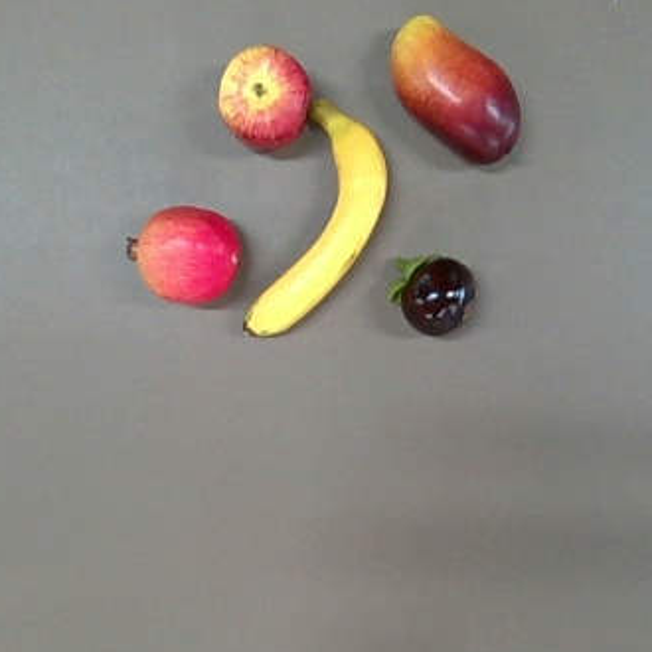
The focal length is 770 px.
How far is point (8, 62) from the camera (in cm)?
61.4
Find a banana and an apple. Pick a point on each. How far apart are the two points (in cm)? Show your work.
Banana: pixel (313, 275), depth ≈ 59.7 cm
Apple: pixel (263, 87), depth ≈ 55.2 cm
Difference across the image ≈ 13.2 cm
Depth difference = 59.7 - 55.2 = 4.5 cm
Distance = sqrt(difference across the image^2 + depth difference^2) = sqrt(13.2^2 + 4.5^2) = 13.9 cm
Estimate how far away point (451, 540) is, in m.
0.671
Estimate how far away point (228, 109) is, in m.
0.561
